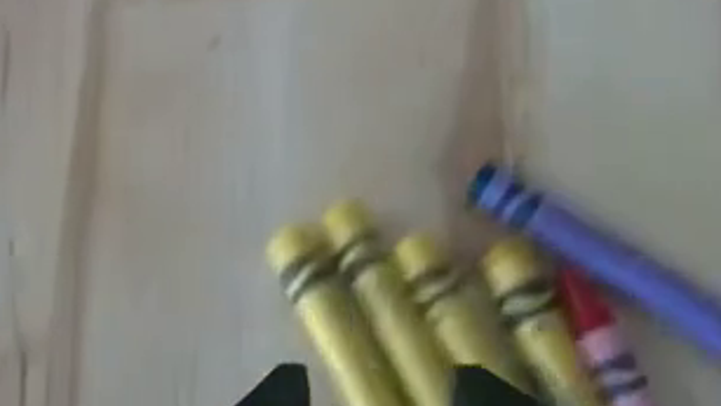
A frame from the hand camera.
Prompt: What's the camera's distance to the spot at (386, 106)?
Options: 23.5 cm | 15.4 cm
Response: 15.4 cm

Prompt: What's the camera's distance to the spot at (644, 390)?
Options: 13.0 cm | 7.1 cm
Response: 13.0 cm

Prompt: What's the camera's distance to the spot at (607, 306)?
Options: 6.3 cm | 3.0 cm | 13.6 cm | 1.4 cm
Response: 13.6 cm

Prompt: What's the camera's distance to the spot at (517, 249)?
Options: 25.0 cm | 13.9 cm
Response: 13.9 cm

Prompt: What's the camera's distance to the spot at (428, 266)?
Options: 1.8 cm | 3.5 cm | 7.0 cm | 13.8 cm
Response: 13.8 cm

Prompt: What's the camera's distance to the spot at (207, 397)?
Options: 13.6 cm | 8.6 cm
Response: 13.6 cm

